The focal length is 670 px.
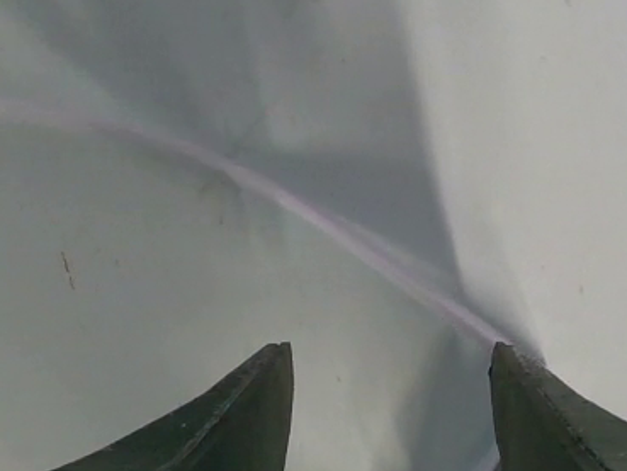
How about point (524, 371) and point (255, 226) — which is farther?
point (255, 226)

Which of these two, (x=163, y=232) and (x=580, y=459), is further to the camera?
(x=163, y=232)

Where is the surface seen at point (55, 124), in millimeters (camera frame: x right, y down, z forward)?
(-56, -24, 155)

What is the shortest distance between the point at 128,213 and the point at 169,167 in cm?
1.5

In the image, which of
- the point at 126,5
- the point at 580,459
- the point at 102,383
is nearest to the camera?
the point at 580,459

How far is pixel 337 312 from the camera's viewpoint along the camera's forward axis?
0.544 feet

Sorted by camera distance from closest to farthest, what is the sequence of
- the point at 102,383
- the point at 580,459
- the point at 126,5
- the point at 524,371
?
1. the point at 580,459
2. the point at 524,371
3. the point at 126,5
4. the point at 102,383

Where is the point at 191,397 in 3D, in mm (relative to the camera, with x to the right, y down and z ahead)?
(-31, 42, 174)

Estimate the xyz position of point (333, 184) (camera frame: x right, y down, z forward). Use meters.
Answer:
(0.005, -0.012, 0.157)

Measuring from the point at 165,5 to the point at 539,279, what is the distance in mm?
106

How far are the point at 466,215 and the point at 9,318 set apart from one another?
0.113 m

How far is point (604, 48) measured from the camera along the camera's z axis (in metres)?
0.146

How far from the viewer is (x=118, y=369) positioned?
0.172m

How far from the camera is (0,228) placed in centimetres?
16.3

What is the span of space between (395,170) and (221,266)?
4.7 cm

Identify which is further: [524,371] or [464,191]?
[464,191]

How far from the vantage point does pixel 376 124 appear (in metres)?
0.153

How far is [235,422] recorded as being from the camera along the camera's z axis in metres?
0.099

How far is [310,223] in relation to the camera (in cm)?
16.0

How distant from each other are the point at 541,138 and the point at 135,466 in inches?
4.50

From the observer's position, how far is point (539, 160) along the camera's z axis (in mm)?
153

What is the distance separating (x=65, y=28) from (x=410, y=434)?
0.127m

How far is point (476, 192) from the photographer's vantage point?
15.6cm
